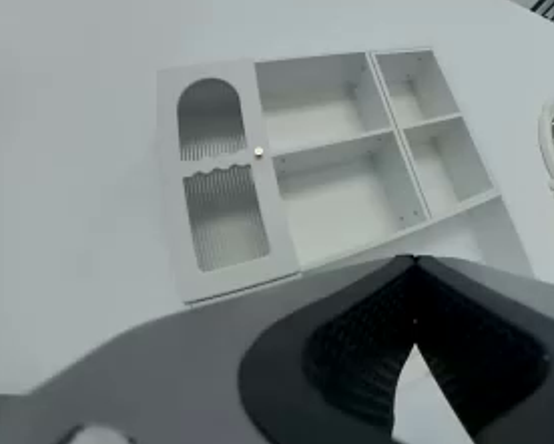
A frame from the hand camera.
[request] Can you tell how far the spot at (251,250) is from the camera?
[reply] Looks like 830mm.
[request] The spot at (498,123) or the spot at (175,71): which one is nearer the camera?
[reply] The spot at (175,71) is closer.
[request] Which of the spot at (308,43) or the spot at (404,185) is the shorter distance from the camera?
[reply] Looks like the spot at (404,185).
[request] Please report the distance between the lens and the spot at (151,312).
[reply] The camera is 1044mm from the spot at (151,312).
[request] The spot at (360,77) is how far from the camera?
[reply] 995mm.
